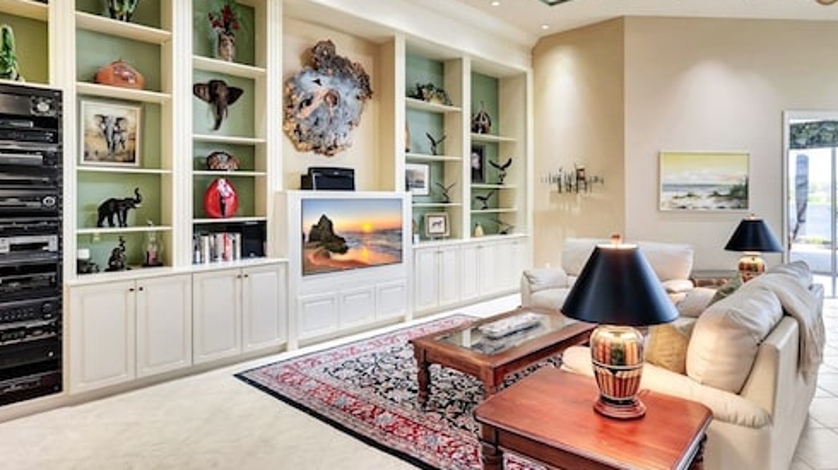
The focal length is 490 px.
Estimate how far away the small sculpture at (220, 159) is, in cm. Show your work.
Edges: (205, 161), (239, 161)
Physical span ≈ 29.5 cm
Span in pixels = 239 - 205 = 34 px
Depth = focal length * physical span / span in pixels = 490 * 29.5 / 34 = 425.1 cm
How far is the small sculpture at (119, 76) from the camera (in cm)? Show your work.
Edges: (94, 73), (145, 82)
Physical span ≈ 38.2 cm
Span in pixels = sqrt((145 - 94)^2 + (82 - 73)^2) = 52 px
Depth = focal length * physical span / span in pixels = 490 * 38.2 / 52 = 360.0 cm
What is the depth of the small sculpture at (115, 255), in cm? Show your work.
Edges: (119, 237), (120, 271)
Physical span ≈ 24.7 cm
Span in pixels = sqrt((120 - 119)^2 + (271 - 237)^2) = 34 px
Depth = focal length * physical span / span in pixels = 490 * 24.7 / 34 = 356.0 cm
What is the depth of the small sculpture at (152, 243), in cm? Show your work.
Edges: (151, 221), (151, 267)
Physical span ≈ 36.4 cm
Span in pixels = 267 - 221 = 46 px
Depth = focal length * physical span / span in pixels = 490 * 36.4 / 46 = 387.7 cm
